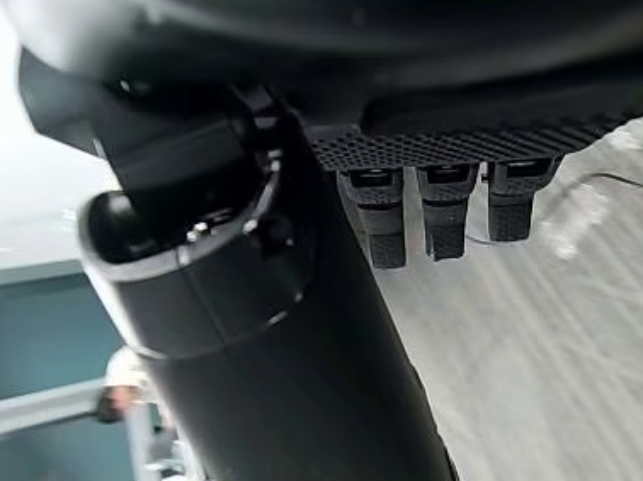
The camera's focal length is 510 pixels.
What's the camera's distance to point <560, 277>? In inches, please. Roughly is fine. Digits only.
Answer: 39
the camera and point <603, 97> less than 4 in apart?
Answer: Yep
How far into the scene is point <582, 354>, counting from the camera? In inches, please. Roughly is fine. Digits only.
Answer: 38
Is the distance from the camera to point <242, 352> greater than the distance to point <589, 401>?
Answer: Nope
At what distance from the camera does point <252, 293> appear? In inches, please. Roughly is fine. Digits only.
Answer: 3
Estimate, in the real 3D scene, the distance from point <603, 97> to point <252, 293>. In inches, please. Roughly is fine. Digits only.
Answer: 2
